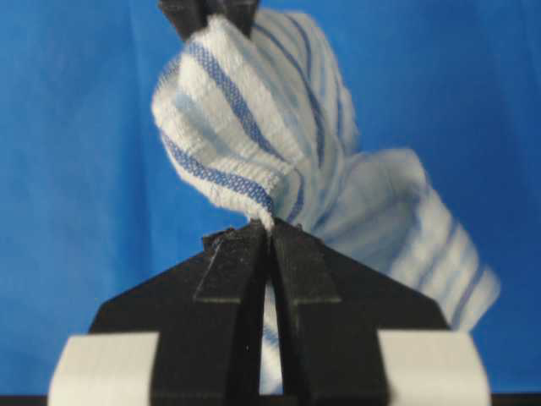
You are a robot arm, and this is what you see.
how far away is pixel [95, 40] from the camera in this shot
39.9 cm.
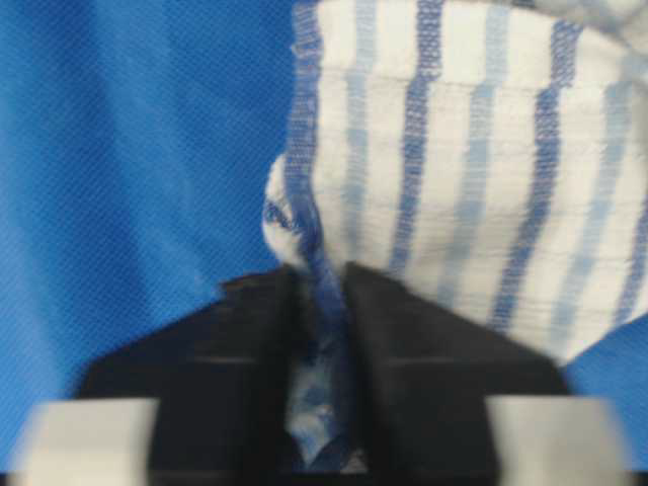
how far away is pixel [166, 383] from the camera in this shot
8.3 cm.
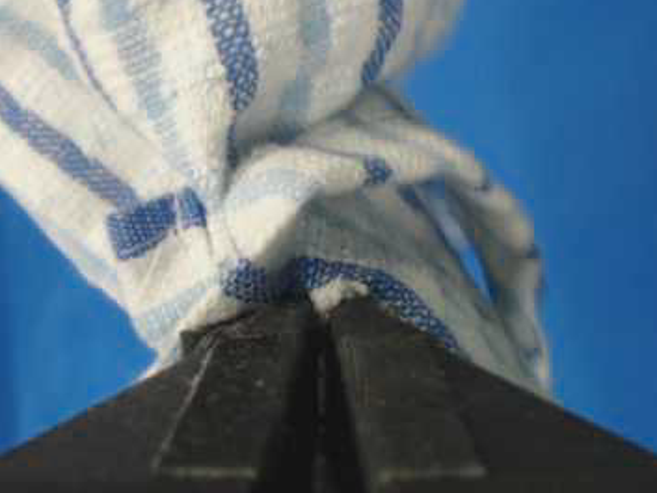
how far away is pixel [654, 34] from the camera in this shot
45.6 cm.
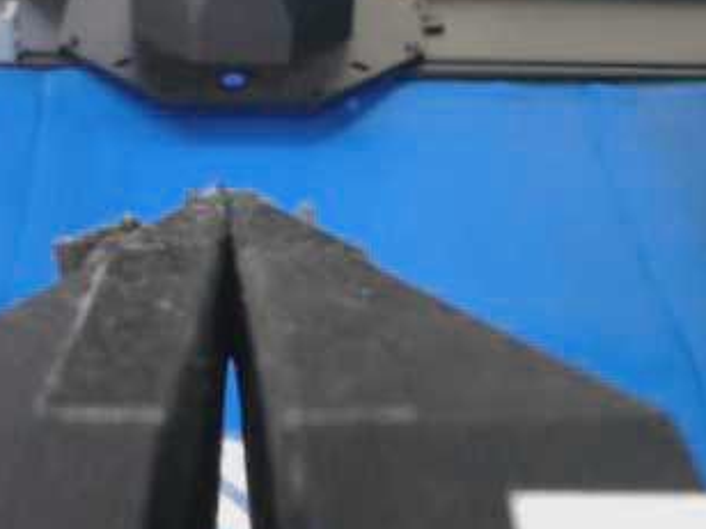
how far away is pixel [383, 275] from the camera in this shot
12.6 cm.
